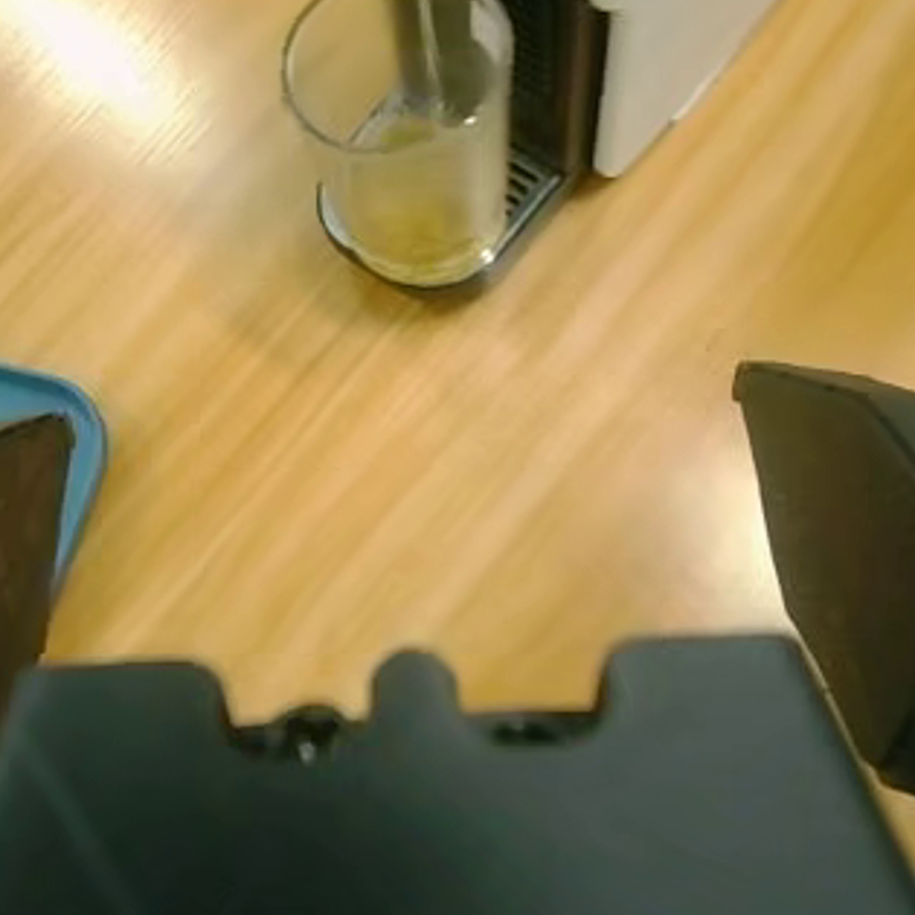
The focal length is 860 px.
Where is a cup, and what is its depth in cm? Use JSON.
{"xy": [396, 56], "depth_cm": 30.1}
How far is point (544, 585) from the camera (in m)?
0.320
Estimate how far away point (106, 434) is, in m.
0.359
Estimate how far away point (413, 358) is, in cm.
35.3
